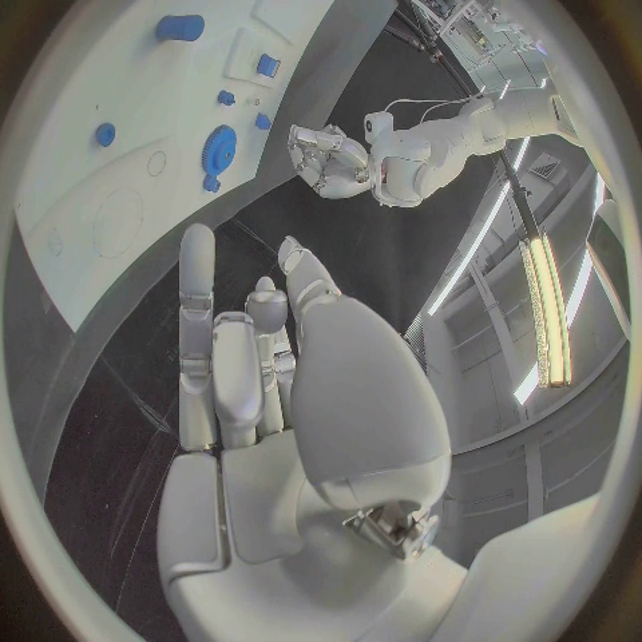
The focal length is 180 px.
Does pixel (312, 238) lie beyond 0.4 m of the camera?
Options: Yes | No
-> Yes
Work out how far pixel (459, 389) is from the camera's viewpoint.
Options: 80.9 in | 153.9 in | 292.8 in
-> 80.9 in
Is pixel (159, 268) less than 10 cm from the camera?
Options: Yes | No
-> No
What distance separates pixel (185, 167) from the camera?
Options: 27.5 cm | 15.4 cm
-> 15.4 cm
